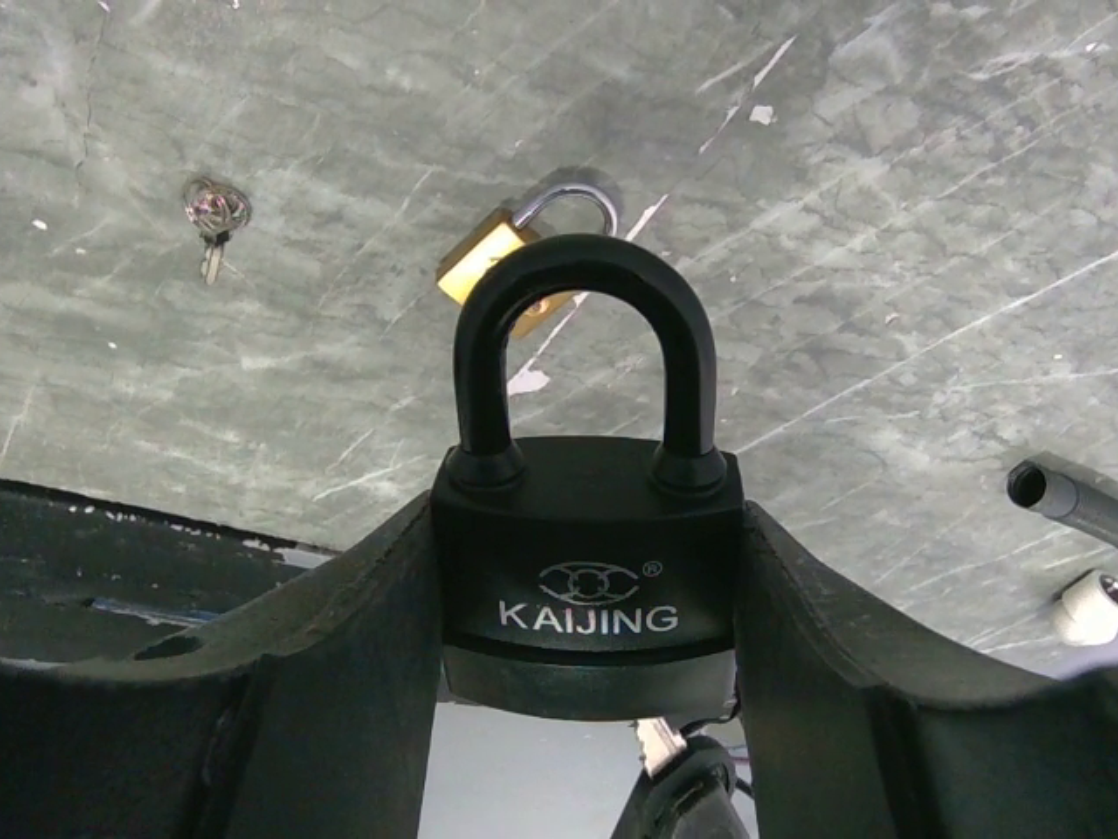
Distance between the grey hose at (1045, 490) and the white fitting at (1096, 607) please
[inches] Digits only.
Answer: 7.3
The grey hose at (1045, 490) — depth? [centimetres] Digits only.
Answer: 38.9
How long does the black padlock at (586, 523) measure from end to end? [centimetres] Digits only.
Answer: 8.4
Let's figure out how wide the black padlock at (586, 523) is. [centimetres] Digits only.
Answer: 5.3
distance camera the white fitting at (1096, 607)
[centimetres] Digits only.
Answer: 51.3
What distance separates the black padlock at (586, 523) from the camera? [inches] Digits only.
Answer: 4.8
